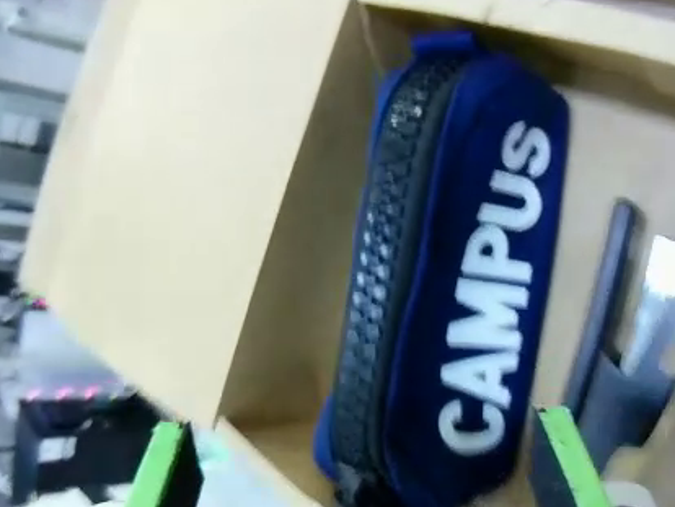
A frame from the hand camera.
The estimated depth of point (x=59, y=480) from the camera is 167 cm.
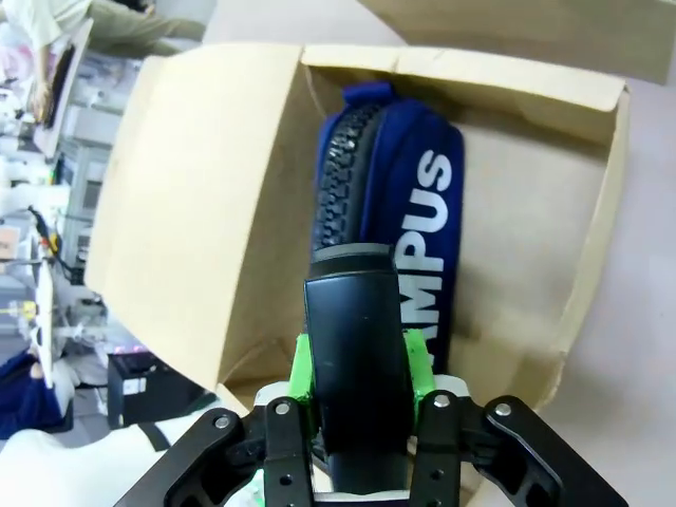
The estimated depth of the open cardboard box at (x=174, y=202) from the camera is 27 cm.
